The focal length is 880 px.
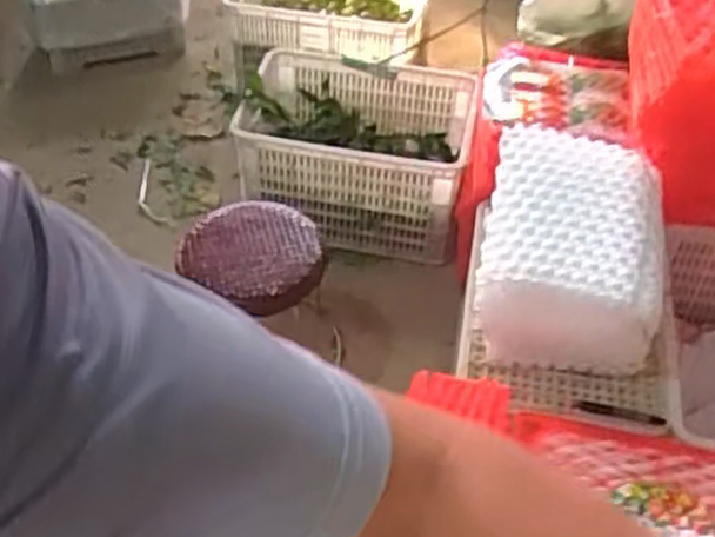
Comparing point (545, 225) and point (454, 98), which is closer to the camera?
point (545, 225)

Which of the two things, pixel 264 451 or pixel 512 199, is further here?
pixel 512 199

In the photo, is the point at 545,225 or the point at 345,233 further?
the point at 345,233

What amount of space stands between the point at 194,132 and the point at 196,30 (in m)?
0.29

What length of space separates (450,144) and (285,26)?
1.478 ft

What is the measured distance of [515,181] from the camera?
144.9 cm

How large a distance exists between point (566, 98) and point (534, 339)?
1.998 feet

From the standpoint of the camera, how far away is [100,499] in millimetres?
216

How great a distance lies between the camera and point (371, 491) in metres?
0.27

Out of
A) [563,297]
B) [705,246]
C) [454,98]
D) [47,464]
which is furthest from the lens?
[454,98]

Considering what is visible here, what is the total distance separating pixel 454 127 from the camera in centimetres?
194.3

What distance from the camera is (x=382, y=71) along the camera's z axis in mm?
1846

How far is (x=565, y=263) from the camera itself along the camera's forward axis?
1.38 m

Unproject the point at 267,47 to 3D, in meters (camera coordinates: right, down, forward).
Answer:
(-0.204, -0.499, 1.982)

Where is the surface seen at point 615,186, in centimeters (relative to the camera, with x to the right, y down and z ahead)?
(41.7, -13.2, 144.6)

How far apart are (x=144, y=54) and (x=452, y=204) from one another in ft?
3.10

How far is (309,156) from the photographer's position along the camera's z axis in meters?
1.72

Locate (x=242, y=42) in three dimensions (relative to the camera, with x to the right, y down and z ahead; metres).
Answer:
(-0.268, -0.527, 2.044)

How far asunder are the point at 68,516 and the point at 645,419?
1291 millimetres

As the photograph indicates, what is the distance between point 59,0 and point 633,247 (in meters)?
1.55

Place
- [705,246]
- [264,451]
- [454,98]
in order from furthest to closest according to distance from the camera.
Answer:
[454,98] → [705,246] → [264,451]

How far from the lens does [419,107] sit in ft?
6.27

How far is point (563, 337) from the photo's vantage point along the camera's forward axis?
140.5 cm
